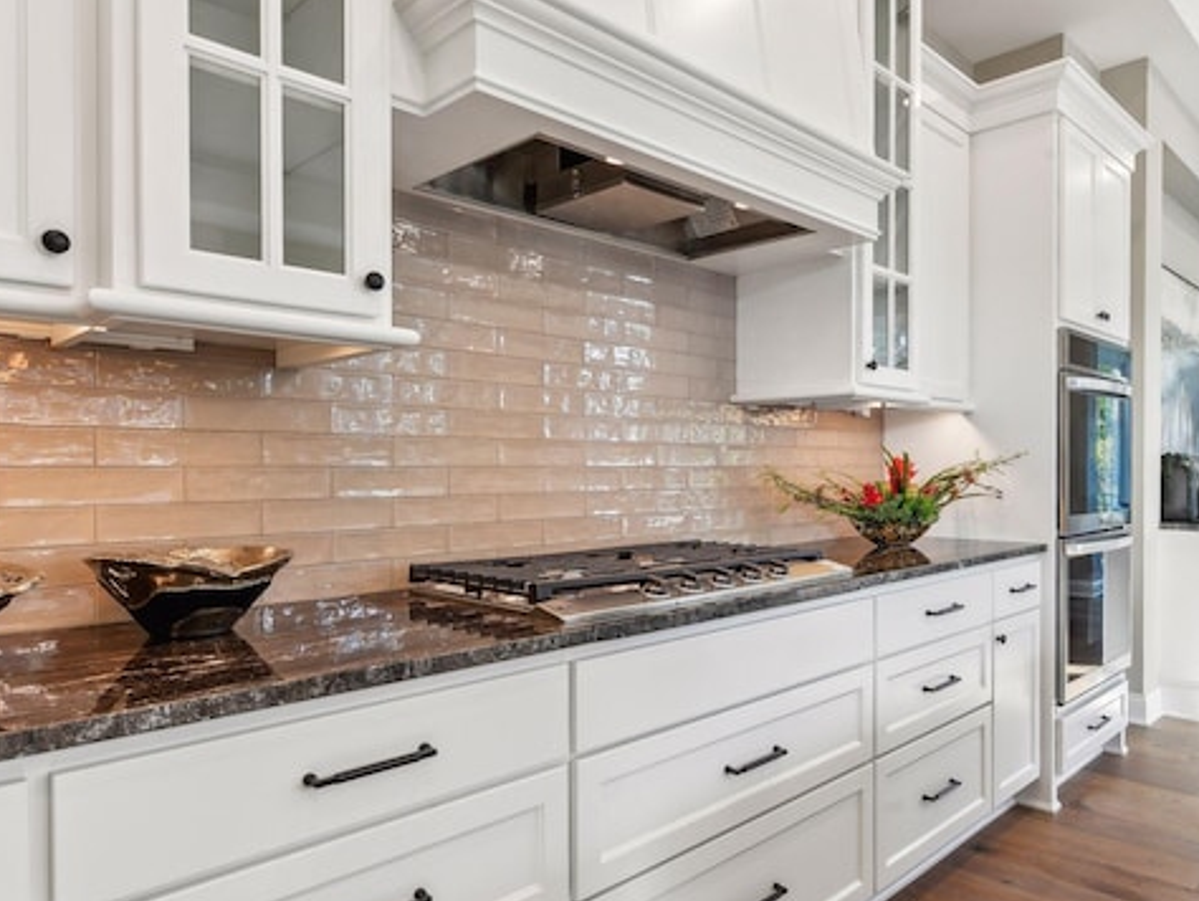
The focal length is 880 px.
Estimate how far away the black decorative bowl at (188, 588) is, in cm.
134.5
